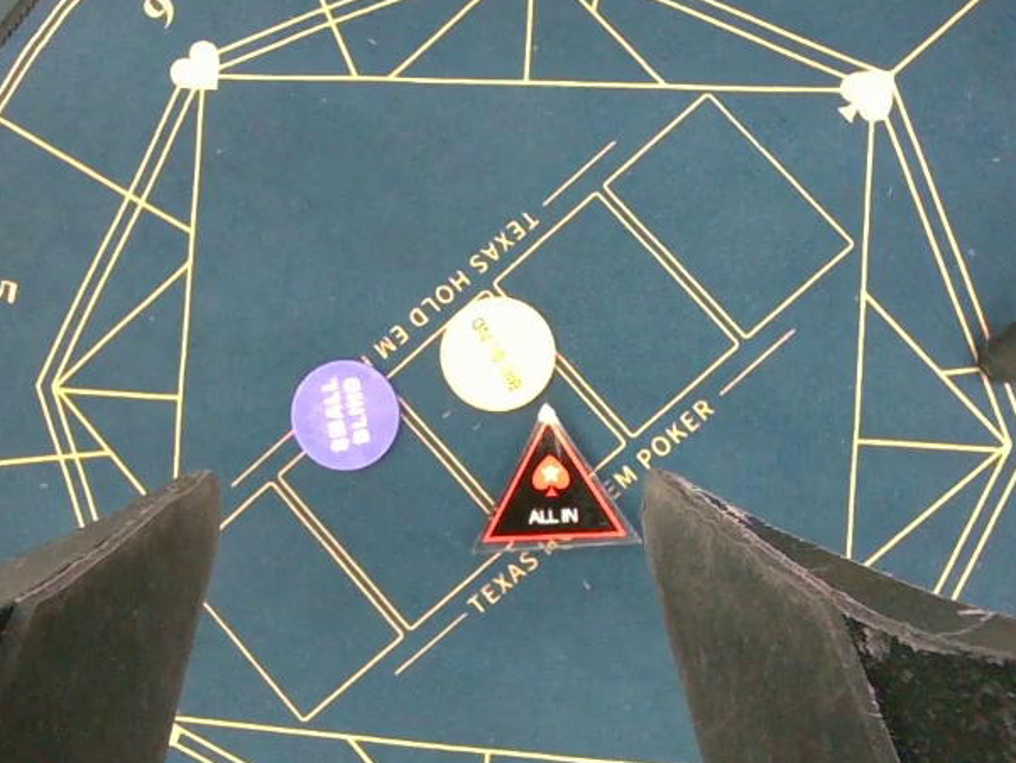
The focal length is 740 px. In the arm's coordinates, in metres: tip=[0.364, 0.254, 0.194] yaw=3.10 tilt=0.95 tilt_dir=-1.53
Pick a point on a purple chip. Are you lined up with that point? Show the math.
Purple chip: at (344, 415)
Going straight down, the gripper lands at: (473, 512)
Gap right in the picture ≈ -0.056 m
Gap up in the picture ≈ 0.042 m
Picture right, in the arm's axes = (cos(yaw), sin(yaw)) = (cos(3.10), sin(3.10)) = (-0.999, 0.042)
Picture up, in the arm's axes = (-sin(yaw), cos(yaw)) = (-0.042, -0.999)
Move = gap right * picture right + gap up * picture up = -0.056 * (-0.999, 0.042) + 0.042 * (-0.042, -0.999) = (0.054, -0.044) m
Goal = tip + move = (0.364, 0.254) + (0.054, -0.044) = (0.418, 0.210) m
Distance to move = sqrt(0.054^2 + (-0.044)^2) = 0.070 m
Lined up (within 0.02 m)? 0.070 >= 0.02, so no
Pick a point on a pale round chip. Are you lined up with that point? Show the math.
Pale round chip: at (496, 354)
Going straight down, the gripper lands at: (473, 512)
Gap right in the picture ≈ 0.010 m
Gap up in the picture ≈ 0.066 m
Picture right, in the arm's axes = (cos(yaw), sin(yaw)) = (cos(3.10), sin(3.10)) = (-0.999, 0.042)
Picture up, in the arm's axes = (-sin(yaw), cos(yaw)) = (-0.042, -0.999)
Move = gap right * picture right + gap up * picture up = 0.010 * (-0.999, 0.042) + 0.066 * (-0.042, -0.999) = (-0.013, -0.066) m
Goal = tip + move = (0.364, 0.254) + (-0.013, -0.066) = (0.351, 0.188) m
Distance to move = sqrt((-0.013)^2 + (-0.066)^2) = 0.067 m
Lined up (within 0.02 m)? 0.067 >= 0.02, so no
